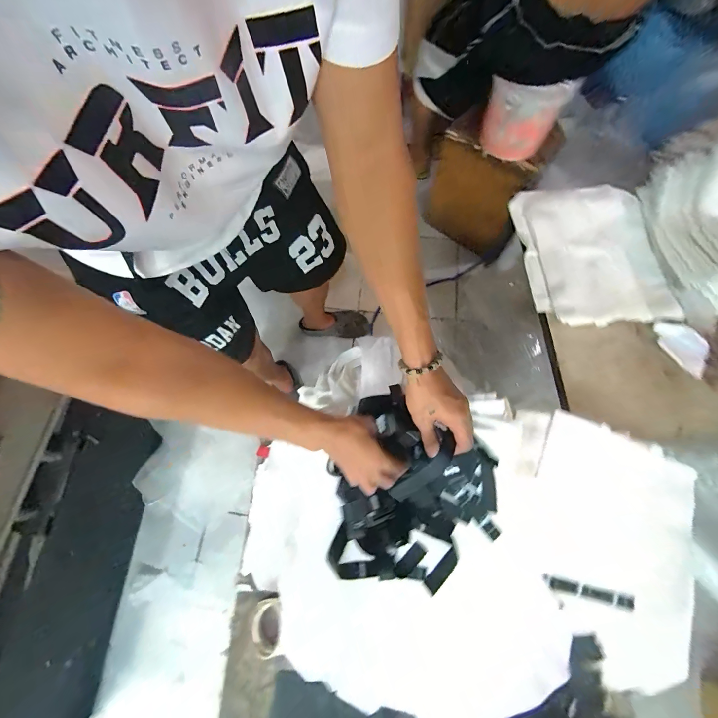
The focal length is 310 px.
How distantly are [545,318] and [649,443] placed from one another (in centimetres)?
35.5

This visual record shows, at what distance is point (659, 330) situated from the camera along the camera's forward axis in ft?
2.630

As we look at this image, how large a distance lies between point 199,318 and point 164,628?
1002mm

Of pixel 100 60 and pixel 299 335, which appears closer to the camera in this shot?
pixel 100 60

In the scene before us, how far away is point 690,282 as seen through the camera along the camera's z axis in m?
0.780

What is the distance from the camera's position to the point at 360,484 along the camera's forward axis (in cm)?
46.5

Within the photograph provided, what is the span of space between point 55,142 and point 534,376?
3.684 feet

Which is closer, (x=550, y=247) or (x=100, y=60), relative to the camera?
(x=100, y=60)

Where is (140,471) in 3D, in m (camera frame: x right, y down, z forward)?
(-0.699, 0.359, 0.981)

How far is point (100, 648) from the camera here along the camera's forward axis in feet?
2.823

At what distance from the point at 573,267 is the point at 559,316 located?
0.181m

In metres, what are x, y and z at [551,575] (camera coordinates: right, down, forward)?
(0.382, 0.430, 0.608)

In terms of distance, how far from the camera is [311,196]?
619 millimetres

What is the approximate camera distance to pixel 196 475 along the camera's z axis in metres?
1.041

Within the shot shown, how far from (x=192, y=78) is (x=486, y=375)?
113.4 centimetres

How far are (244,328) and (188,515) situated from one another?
751 mm

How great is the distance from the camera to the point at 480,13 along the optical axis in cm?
72.1

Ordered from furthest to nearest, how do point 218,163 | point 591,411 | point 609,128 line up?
point 609,128, point 591,411, point 218,163

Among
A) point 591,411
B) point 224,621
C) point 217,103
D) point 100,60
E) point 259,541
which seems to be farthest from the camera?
point 224,621

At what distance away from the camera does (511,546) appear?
2.040 feet

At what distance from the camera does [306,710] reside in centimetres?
57.7

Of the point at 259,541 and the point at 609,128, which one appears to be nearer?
the point at 259,541

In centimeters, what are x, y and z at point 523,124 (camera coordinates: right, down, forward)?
(43.5, -62.2, 81.1)
